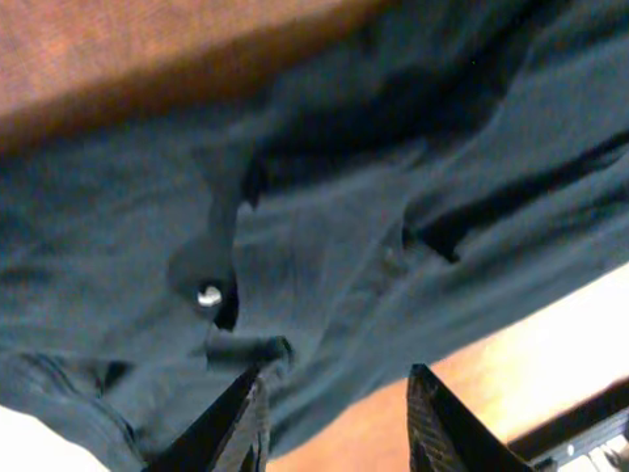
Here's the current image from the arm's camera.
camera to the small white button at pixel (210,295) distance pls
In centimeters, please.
16.0 centimeters
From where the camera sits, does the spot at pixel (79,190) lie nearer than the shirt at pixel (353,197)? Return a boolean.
true
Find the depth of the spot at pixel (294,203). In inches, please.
5.2 inches
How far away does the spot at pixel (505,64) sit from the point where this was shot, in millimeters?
138 millimeters
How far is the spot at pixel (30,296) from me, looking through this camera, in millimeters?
129 millimeters
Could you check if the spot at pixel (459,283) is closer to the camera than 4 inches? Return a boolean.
false
